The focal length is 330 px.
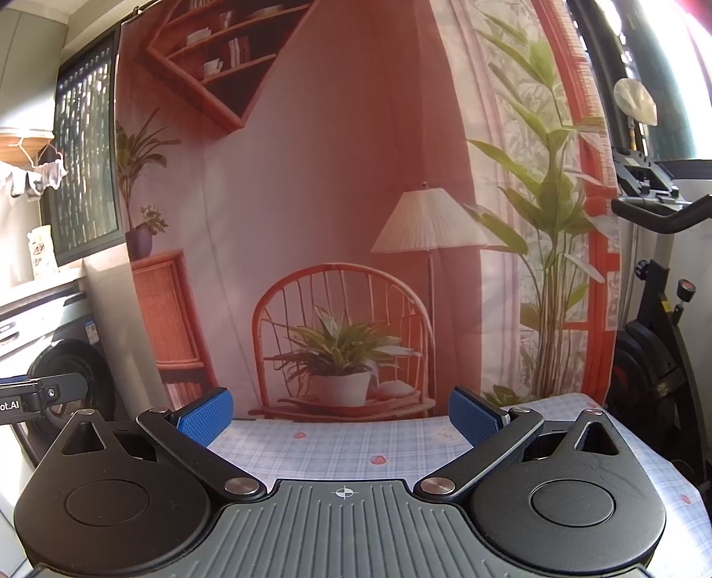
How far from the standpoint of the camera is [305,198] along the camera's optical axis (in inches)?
25.75

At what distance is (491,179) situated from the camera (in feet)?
1.935

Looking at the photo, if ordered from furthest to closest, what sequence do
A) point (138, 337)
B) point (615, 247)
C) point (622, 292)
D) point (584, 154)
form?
point (138, 337) > point (622, 292) > point (615, 247) > point (584, 154)

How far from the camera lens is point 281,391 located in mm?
795

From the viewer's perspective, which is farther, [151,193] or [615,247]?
[151,193]

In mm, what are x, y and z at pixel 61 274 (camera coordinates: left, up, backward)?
(1274, 162, -1117)

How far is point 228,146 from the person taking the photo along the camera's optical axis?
642 mm

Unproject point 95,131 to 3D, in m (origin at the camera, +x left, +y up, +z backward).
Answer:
(1.360, 0.991, -1.272)

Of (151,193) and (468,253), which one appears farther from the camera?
(151,193)

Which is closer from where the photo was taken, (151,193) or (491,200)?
(491,200)

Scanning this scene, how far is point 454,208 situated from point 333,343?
389 millimetres

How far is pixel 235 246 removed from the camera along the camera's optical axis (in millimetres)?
704

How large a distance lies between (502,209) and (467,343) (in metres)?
0.301

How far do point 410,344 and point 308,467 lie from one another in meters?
0.341

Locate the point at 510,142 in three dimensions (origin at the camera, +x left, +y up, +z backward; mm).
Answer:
(-352, 345, -560)

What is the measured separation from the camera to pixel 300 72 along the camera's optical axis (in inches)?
22.55

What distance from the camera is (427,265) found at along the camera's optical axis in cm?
66.0

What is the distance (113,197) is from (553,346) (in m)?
1.794

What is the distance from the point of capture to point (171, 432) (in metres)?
0.075

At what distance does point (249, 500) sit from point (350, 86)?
2.351 ft

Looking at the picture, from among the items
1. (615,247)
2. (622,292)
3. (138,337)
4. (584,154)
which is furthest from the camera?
(138,337)

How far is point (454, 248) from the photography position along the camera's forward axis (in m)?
0.642

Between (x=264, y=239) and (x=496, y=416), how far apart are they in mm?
662
